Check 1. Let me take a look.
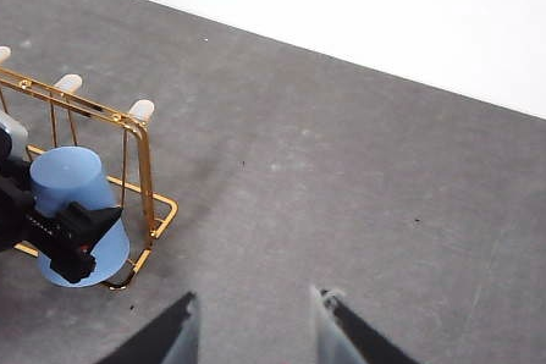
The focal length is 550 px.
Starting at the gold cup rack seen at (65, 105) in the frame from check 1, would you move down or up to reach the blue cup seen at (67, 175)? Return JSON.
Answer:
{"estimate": "down"}
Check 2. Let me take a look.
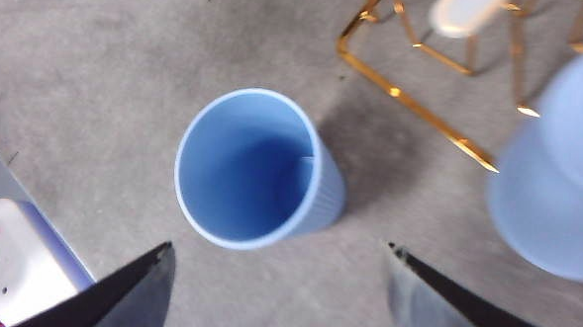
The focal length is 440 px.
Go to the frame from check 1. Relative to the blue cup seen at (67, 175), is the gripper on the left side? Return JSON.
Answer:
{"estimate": false}
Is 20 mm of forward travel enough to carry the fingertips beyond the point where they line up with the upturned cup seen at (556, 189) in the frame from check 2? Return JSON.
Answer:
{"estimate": false}
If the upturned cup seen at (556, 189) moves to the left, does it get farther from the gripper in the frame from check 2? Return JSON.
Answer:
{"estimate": false}
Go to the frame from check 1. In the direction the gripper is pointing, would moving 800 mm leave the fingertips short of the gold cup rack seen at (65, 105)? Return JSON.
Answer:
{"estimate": false}
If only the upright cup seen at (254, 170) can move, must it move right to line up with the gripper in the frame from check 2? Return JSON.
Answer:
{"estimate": true}
